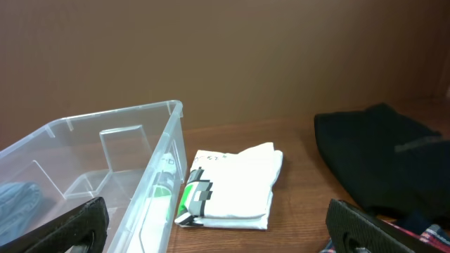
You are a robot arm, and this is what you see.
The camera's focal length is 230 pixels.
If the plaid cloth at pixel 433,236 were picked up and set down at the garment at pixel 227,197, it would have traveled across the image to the left.
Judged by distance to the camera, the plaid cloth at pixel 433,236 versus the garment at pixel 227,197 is closer.
